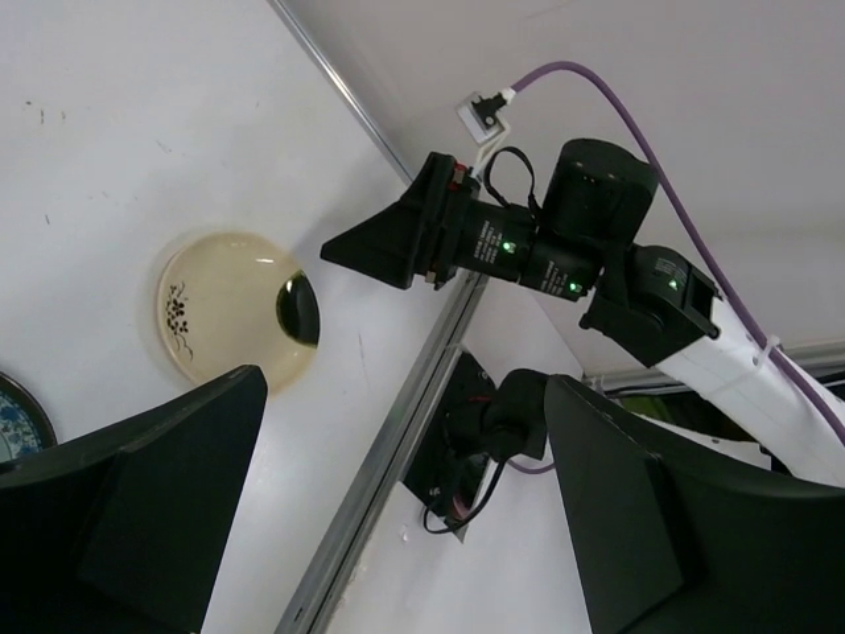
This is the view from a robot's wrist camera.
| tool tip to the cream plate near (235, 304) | 351 mm. |
